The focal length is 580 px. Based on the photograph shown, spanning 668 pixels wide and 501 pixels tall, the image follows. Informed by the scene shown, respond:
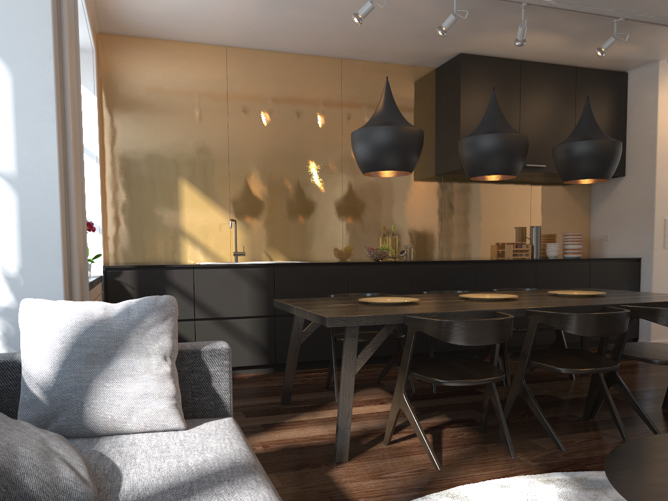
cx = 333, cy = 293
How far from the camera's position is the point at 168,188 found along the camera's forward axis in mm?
4990

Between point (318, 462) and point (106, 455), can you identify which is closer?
point (106, 455)

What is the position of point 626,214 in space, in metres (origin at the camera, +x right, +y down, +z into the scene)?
(3.03, -0.82, 5.98)

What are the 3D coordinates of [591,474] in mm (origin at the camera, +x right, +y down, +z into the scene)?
(1104, 775, 2474)

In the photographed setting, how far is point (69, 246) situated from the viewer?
7.82ft

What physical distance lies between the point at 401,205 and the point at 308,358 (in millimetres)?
1906

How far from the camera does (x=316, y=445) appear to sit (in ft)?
9.52

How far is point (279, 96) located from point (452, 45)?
1603 millimetres

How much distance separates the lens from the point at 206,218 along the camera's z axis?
16.8 feet

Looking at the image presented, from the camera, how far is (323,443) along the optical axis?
2931mm

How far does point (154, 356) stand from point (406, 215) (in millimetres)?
4252

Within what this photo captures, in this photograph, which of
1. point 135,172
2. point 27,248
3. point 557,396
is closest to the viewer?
point 27,248

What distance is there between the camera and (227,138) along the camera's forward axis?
16.8 feet

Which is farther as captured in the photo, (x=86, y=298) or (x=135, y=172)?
(x=135, y=172)

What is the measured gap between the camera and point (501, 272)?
5.30 meters

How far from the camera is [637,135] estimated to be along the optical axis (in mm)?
5826

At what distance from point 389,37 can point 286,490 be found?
13.1ft

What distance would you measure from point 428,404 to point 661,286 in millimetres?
3462

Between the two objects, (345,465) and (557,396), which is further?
(557,396)

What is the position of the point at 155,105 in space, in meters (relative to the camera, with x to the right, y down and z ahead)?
(-1.52, -1.61, 4.91)

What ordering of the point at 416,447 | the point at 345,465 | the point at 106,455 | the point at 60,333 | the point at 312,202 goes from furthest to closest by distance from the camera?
the point at 312,202
the point at 416,447
the point at 345,465
the point at 60,333
the point at 106,455

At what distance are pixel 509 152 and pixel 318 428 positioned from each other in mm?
1901

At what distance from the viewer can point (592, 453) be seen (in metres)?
2.75
